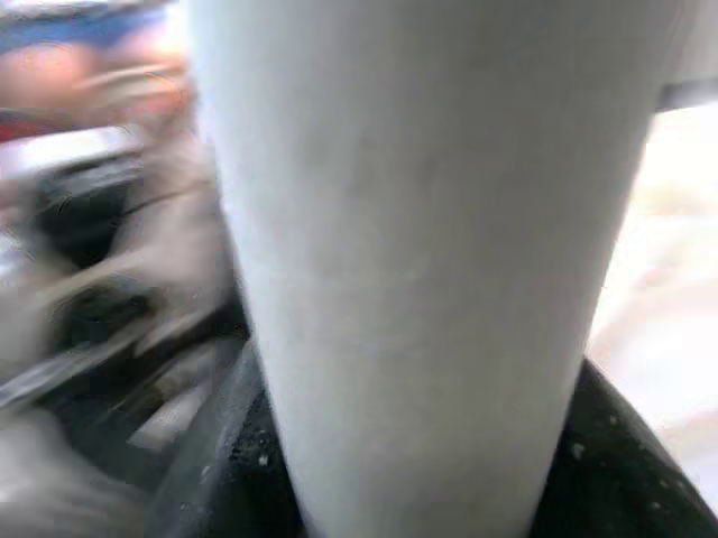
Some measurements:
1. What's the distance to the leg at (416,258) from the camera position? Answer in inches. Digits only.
1.9
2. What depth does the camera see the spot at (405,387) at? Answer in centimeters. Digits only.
5.7
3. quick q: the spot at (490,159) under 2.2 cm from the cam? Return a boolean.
false
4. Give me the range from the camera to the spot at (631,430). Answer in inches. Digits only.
2.4
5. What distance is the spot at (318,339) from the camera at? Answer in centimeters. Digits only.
5.6
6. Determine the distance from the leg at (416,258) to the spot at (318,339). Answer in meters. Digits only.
0.017
